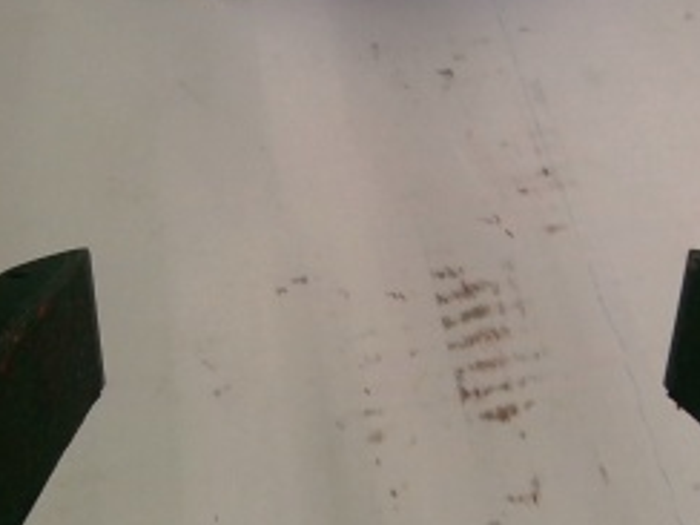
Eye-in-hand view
What distance is the surface at (598, 506) from the camera at? Answer in a sentence.
It's roughly 25.9 centimeters from the lens.

quick check: the surface at (302, 428) or the surface at (405, 113) closer to cam? Answer in a sentence.
That would be the surface at (302, 428).

I want to know how far the surface at (646, 230) is from the camera. Tell me briefly.
Roughly 31.0 centimeters from the viewpoint.

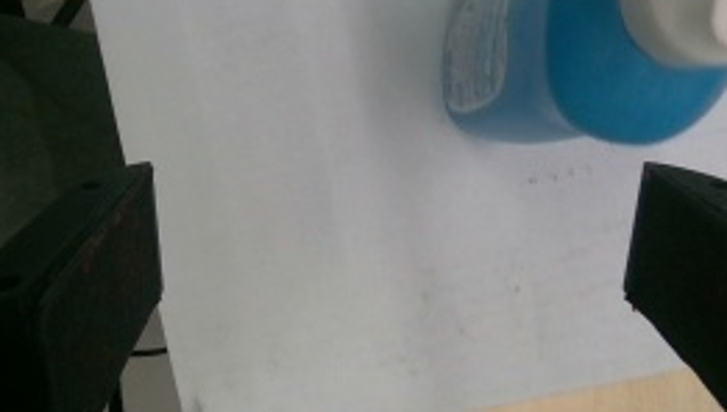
What distance is the surface at (291, 363) from the camera at? Answer in a sentence.
It's roughly 32.4 centimeters from the lens.

quick check: the surface at (452, 288) or the surface at (647, 82) closer to cam? Answer in a sentence.
That would be the surface at (647, 82).

I want to know how far the surface at (137, 57) is from the camera. Tell me briefly.
Roughly 30.0 centimeters from the viewpoint.

